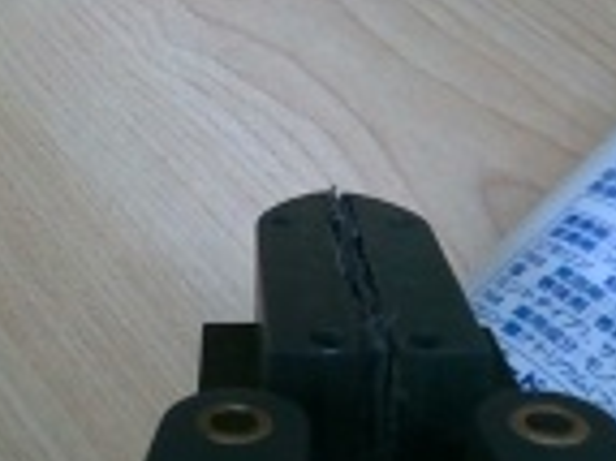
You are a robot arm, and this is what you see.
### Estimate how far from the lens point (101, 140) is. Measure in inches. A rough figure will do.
6 in

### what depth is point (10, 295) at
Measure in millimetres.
149 mm

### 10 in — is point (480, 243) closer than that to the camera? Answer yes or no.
yes

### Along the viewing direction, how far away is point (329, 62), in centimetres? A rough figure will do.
16 cm

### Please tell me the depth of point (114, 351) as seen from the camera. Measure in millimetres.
145 mm

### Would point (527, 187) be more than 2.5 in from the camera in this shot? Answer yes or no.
yes

